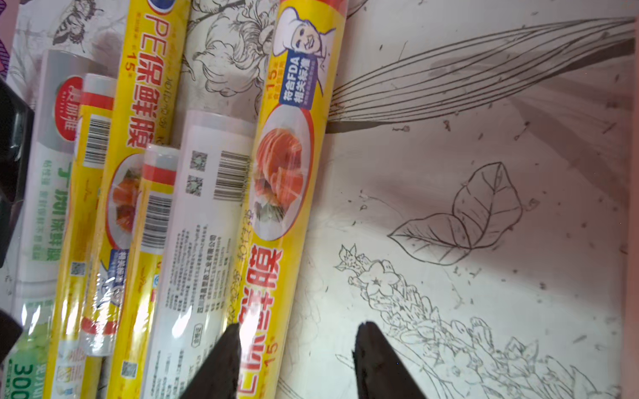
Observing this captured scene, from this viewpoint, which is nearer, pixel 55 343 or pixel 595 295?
pixel 595 295

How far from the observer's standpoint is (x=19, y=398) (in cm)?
24.2

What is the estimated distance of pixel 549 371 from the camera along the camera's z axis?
0.480ft

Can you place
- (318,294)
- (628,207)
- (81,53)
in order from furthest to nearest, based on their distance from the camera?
(81,53), (318,294), (628,207)

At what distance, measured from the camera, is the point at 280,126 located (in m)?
0.150

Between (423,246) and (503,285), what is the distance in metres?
0.039

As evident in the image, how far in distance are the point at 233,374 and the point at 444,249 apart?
12.0cm

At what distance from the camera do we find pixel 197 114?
0.160 m

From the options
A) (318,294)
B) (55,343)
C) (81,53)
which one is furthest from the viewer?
(81,53)

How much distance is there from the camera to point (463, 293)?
0.158 metres

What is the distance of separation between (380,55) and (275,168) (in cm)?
9.1

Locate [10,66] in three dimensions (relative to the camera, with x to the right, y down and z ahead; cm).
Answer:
(-40.3, -16.1, 33.4)

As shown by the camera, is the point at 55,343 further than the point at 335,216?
Yes

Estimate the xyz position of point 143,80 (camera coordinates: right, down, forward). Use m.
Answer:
(-0.129, -0.081, 0.195)

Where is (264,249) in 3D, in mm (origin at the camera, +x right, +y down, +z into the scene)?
(-31, 25, 156)

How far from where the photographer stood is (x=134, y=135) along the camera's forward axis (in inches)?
7.83

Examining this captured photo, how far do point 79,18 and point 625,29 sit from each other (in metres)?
0.438

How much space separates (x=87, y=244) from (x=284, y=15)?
225 millimetres

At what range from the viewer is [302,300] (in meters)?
0.191

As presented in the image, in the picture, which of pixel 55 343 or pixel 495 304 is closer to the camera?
pixel 495 304

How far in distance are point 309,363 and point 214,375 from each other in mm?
130

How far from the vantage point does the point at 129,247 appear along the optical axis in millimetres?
211

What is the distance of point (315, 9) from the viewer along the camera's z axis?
0.476ft
